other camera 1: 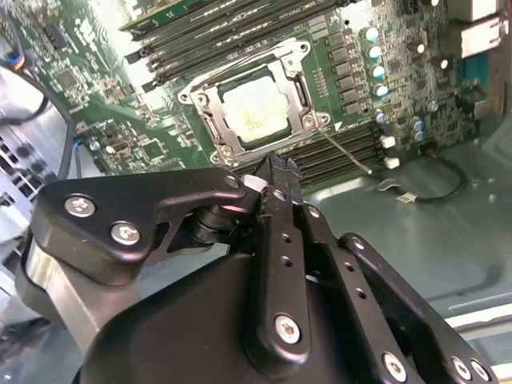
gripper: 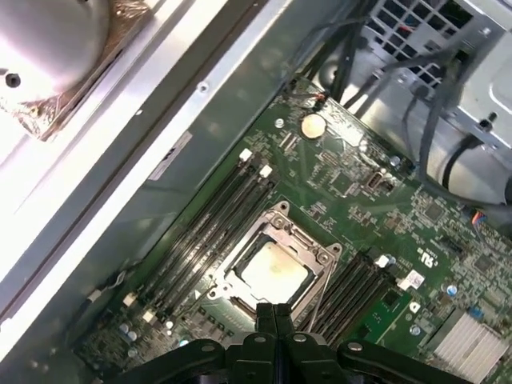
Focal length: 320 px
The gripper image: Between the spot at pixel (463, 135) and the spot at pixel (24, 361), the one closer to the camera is the spot at pixel (24, 361).
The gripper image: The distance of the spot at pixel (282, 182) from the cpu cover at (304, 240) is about 51 mm.
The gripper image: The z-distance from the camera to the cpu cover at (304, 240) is 257 mm.
